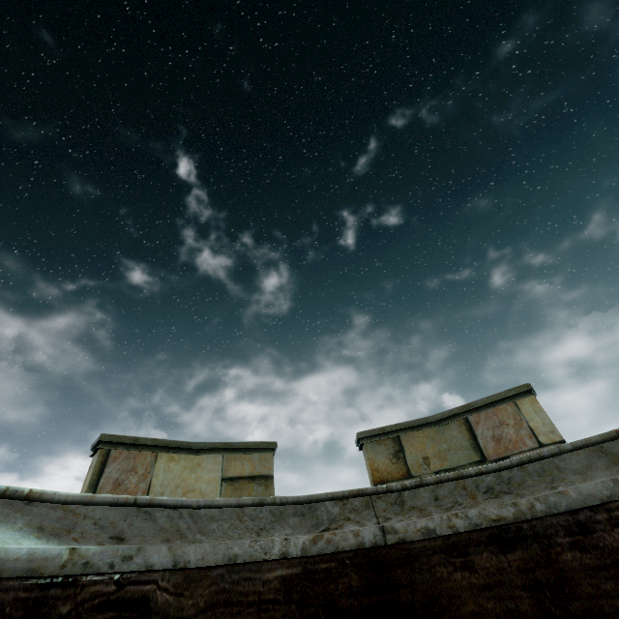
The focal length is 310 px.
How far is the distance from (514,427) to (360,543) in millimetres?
3495

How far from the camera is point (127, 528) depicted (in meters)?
1.17

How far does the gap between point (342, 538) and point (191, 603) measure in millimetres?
611

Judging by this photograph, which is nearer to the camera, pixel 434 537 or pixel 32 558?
pixel 32 558

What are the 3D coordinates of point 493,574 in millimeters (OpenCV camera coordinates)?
(741, 1064, 1245)

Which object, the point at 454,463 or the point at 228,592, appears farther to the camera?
the point at 454,463

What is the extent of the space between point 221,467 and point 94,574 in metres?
3.27

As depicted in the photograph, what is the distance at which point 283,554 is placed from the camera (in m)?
1.26

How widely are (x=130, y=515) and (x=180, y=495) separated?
296 centimetres

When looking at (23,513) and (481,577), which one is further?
(481,577)

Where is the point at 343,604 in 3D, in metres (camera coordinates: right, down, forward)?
(0.14, 1.17, 1.23)

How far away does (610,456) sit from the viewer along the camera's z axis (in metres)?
1.33

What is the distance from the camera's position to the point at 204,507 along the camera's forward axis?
137cm

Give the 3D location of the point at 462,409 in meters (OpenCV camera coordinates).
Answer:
(2.09, 1.37, 4.23)

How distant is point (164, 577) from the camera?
111 centimetres

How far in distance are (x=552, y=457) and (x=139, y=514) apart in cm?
182

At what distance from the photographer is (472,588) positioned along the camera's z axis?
1234mm

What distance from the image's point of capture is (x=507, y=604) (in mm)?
1184

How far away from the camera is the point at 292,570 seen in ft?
4.18

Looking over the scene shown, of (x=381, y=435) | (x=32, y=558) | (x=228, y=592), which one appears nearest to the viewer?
(x=32, y=558)

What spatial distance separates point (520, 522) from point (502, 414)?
3.15m

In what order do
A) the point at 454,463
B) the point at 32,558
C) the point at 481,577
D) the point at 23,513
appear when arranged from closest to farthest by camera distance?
the point at 32,558 → the point at 23,513 → the point at 481,577 → the point at 454,463

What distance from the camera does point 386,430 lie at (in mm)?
4414
